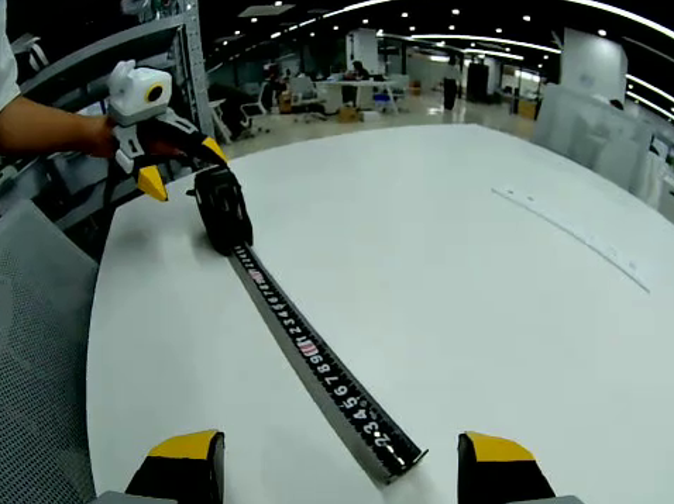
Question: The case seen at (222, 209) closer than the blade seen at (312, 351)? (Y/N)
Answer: N

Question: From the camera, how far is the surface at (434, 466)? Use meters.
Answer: Depth: 0.127 m.

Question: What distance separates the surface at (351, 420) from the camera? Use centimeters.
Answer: About 14.8 cm from the camera.

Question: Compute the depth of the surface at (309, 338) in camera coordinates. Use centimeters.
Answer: I'd estimate 20.1 cm.

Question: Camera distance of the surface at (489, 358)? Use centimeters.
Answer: Estimated at 18.2 cm.

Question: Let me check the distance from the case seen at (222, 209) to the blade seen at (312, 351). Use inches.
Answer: Straight line: 7.3 in.

